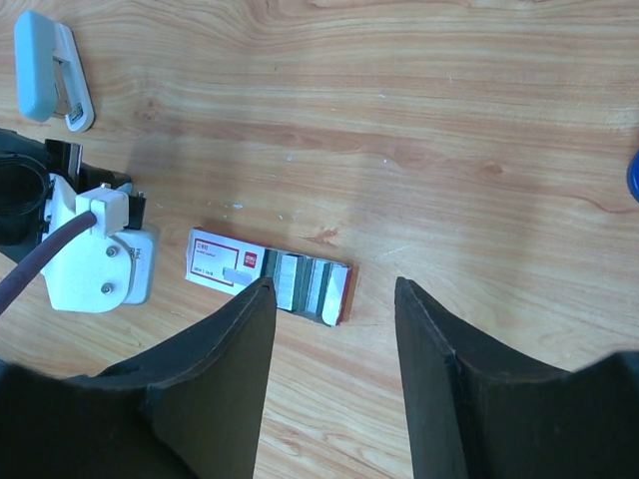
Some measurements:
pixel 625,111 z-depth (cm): 20
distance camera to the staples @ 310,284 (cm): 28
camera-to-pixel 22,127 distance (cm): 44
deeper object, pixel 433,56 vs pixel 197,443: pixel 433,56
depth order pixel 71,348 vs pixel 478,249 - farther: pixel 71,348
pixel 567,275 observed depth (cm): 22
